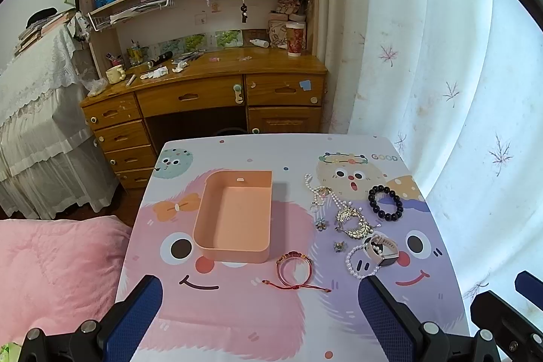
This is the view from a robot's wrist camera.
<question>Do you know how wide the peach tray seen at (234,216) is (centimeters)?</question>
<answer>13.8 cm</answer>
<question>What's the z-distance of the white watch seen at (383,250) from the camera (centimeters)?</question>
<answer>38.7 cm</answer>
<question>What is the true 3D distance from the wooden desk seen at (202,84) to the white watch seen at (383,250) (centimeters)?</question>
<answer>88.4 cm</answer>
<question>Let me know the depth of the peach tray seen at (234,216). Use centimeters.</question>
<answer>44.8 cm</answer>
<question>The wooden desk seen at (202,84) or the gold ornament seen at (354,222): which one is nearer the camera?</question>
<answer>The gold ornament</answer>
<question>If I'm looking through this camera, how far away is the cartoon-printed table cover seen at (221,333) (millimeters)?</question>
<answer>318 mm</answer>
